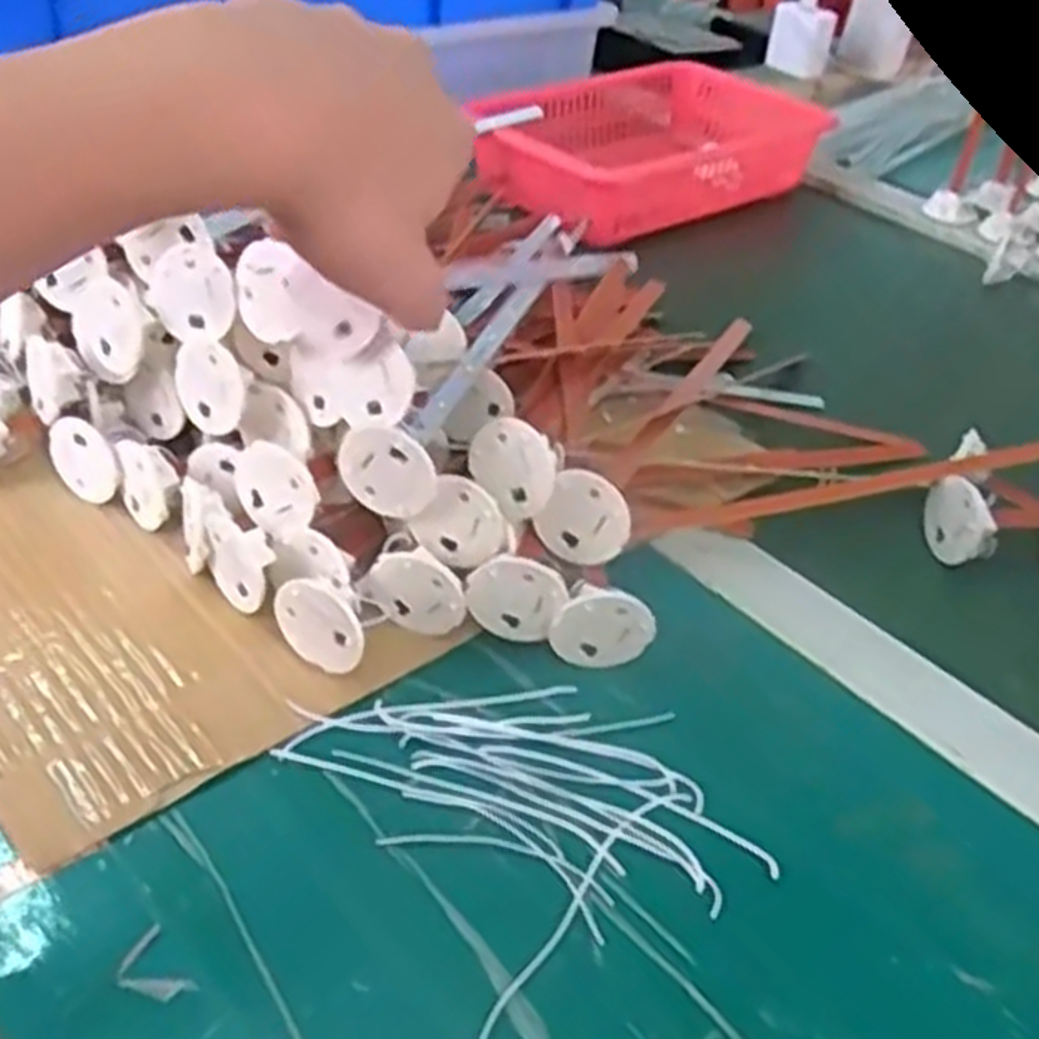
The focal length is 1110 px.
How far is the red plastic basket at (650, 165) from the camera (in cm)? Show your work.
Opposite edges: (481, 182), (832, 114)
True span ≈ 26.8 cm
Span in the image = √((832 - 481)² + (182 - 114)²) = 358 px
Distance = focal length × true span / span in the image = 1110 × 26.8 / 358 = 83.1 cm
